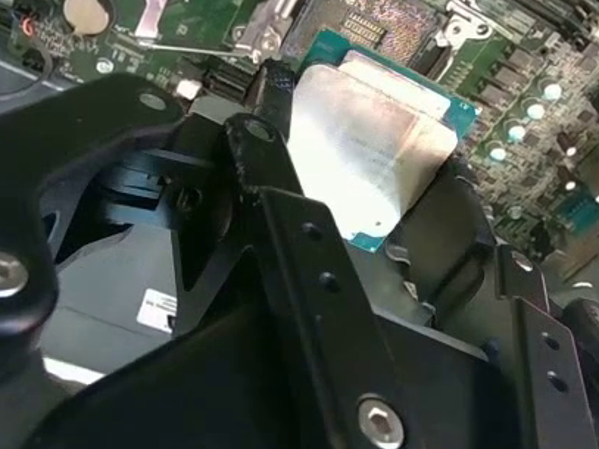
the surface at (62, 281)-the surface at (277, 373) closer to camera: surface at (277, 373)
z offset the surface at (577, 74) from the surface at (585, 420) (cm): 18.5
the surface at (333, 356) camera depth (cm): 6.8
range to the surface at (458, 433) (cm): 7.7
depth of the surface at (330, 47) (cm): 12.9
